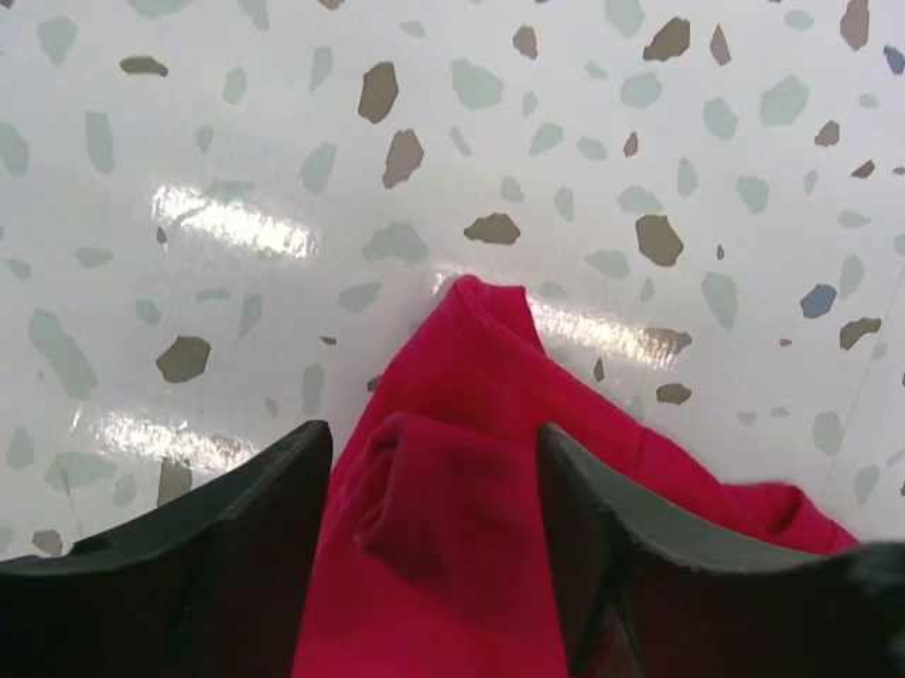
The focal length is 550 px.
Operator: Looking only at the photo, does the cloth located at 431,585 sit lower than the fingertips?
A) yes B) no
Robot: A)
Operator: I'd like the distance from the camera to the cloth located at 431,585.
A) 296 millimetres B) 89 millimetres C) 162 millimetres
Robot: C)
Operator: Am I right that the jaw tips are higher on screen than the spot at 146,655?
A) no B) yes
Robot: B)
